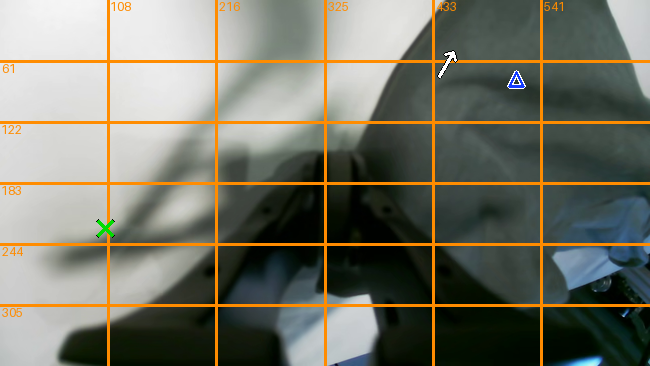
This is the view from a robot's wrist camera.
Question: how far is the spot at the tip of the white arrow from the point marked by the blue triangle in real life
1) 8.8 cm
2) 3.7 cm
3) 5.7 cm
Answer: 2

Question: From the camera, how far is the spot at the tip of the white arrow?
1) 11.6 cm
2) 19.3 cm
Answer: 1

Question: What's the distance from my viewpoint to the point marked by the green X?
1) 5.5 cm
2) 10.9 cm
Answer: 2

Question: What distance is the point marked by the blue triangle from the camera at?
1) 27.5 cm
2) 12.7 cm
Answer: 2

